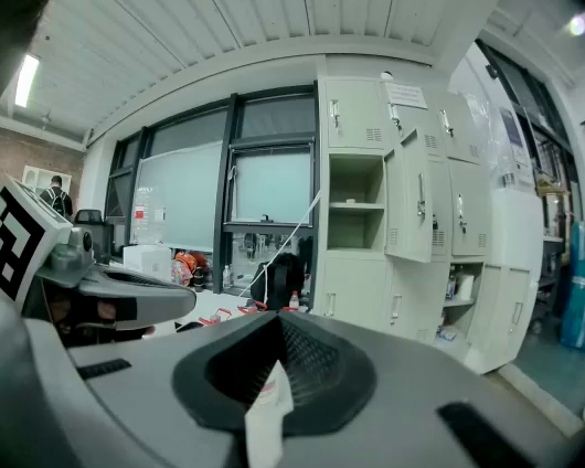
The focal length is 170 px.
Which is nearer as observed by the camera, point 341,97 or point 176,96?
point 341,97

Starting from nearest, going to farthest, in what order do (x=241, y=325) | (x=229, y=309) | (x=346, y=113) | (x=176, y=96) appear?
(x=241, y=325)
(x=346, y=113)
(x=229, y=309)
(x=176, y=96)

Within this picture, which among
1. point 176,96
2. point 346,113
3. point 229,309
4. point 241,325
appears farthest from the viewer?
point 176,96

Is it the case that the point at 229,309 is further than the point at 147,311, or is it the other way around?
the point at 229,309

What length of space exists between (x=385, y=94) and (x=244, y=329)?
106.0 centimetres

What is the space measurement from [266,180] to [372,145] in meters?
1.075

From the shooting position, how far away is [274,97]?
1601 mm

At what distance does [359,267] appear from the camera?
66.1 cm

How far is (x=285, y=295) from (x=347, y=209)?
0.703m

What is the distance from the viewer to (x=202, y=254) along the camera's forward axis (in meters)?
1.680

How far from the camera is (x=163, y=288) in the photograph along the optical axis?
12.8 cm

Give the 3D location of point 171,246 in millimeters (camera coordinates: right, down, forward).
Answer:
(-1453, 163, 1717)

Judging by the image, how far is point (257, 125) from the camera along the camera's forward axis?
5.346 ft

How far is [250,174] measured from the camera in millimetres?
1566

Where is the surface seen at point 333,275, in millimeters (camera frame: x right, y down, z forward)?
(172, 171, 677)

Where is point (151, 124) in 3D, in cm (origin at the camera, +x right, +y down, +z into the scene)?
(-224.9, -178.9, 184.4)

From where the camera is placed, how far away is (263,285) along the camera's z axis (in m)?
1.131

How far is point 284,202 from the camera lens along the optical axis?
59.09 inches

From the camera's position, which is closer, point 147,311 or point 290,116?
point 147,311

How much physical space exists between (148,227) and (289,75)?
1983 millimetres

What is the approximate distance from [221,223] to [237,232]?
0.183 metres

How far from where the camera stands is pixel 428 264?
61.4 centimetres

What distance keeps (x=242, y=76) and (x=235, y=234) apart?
173.4 cm
